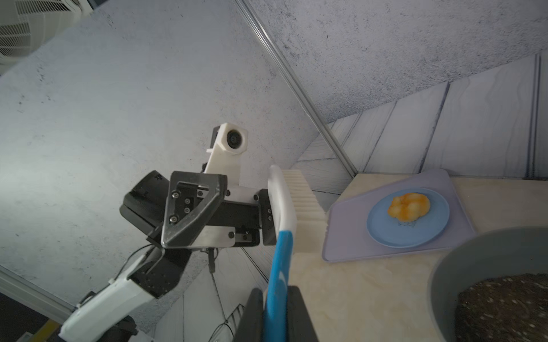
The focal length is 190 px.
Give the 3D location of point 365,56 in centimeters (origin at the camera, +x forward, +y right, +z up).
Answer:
(54.1, 26.5, 32.5)

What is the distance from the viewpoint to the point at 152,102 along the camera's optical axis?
23.59 inches

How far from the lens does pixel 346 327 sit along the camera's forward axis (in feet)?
1.457

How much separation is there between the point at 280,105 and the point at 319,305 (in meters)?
0.642

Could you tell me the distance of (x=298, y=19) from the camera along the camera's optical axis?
620 mm

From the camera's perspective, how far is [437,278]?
10.52 inches

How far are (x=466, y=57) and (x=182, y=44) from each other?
0.737m

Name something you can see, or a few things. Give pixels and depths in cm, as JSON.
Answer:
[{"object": "blue plate", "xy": [408, 234], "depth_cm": 48.7}, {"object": "lavender tray", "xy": [350, 237], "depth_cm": 60.9}]

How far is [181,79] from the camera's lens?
62.3 centimetres

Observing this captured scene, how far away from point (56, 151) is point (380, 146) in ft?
3.248

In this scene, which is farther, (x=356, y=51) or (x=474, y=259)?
(x=356, y=51)

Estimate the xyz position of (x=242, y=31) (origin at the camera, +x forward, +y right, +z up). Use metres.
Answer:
(0.669, -0.102, 0.484)

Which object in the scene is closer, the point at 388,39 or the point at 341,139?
the point at 388,39

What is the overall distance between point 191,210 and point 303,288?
524mm

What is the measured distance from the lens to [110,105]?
1.841 feet

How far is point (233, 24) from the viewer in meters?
0.657

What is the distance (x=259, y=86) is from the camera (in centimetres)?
71.4

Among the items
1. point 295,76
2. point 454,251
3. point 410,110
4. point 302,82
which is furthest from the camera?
point 302,82
